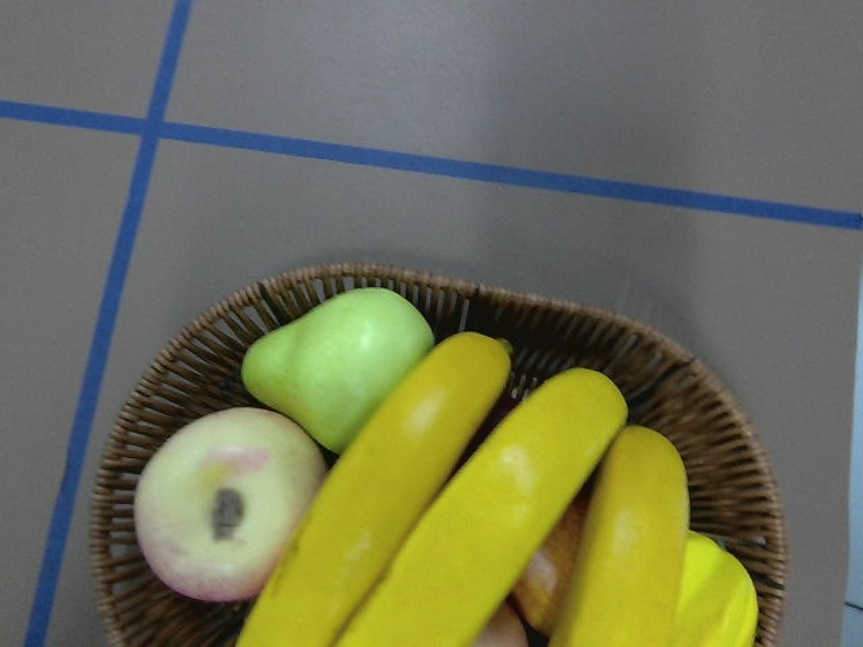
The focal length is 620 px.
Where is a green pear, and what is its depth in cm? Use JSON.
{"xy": [331, 364], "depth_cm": 25.9}
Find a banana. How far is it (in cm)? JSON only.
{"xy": [382, 484], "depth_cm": 21.4}
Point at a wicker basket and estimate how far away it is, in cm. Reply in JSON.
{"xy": [676, 396], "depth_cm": 29.5}
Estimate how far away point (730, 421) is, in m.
0.28
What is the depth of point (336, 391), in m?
0.26
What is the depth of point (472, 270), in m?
0.34
